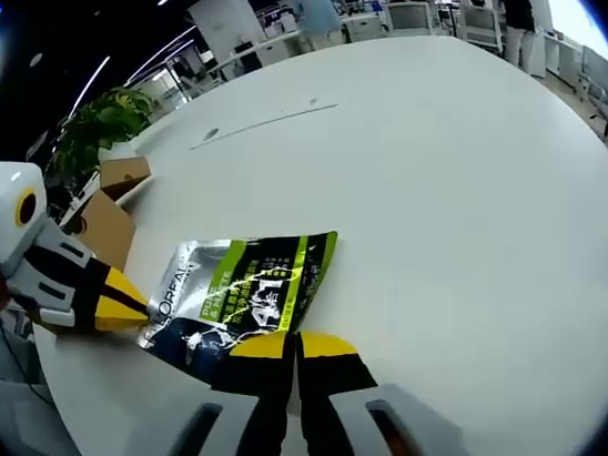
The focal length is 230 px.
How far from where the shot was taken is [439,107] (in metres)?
0.229

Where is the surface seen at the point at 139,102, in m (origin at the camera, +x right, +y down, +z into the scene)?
(-0.524, -0.408, 0.533)

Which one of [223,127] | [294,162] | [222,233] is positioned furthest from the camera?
[223,127]

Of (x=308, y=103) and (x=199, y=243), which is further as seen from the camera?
(x=308, y=103)

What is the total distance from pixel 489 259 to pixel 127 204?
21.98 inches

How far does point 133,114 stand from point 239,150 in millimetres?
510

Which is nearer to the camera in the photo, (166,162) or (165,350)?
(165,350)

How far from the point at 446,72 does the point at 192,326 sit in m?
0.514

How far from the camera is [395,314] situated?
0.120 m

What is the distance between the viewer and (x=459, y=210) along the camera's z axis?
14.4 centimetres

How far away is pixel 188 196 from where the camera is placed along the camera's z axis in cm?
28.4

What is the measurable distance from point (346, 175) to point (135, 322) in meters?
0.220

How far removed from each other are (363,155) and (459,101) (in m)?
0.182

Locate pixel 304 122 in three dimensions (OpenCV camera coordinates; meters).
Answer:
(0.002, -0.144, 0.298)

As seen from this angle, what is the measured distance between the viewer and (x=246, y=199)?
0.230m

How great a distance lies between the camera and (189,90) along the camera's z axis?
160.18 inches

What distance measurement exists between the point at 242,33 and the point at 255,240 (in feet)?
18.156

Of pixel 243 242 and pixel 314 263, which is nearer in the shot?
pixel 314 263

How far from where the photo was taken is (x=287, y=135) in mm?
288

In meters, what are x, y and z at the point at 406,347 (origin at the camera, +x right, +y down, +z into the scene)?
(0.056, 0.064, 0.106)

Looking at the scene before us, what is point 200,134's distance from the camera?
0.442 metres

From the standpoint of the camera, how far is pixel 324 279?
0.149 meters

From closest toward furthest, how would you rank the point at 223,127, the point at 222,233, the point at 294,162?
the point at 222,233 < the point at 294,162 < the point at 223,127
